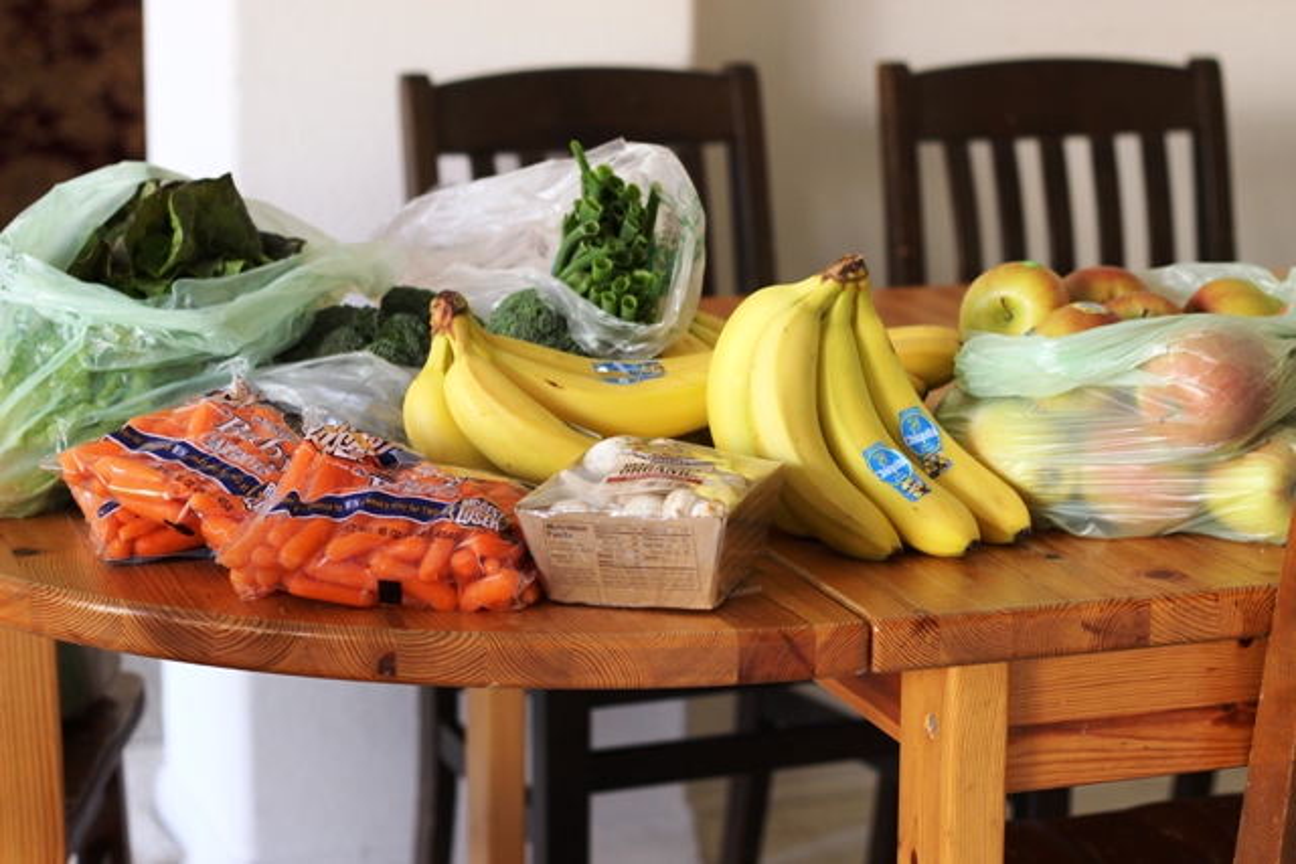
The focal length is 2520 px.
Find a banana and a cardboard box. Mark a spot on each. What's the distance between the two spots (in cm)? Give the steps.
Banana: at (804, 434), depth ≈ 165.2 cm
Cardboard box: at (651, 537), depth ≈ 152.5 cm
Difference across the image ≈ 11.9 cm
Depth difference = 165.2 - 152.5 = 12.7 cm
Total distance = √(difference across the image² + depth difference²) = √(11.9² + 12.7²) = 17.4 cm
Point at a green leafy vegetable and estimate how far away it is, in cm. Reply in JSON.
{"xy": [177, 239], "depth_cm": 179.4}
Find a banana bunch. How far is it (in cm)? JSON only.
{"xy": [849, 425], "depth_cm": 166.7}
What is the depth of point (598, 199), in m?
1.829
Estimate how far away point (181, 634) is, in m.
1.514
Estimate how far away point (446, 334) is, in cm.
169.6
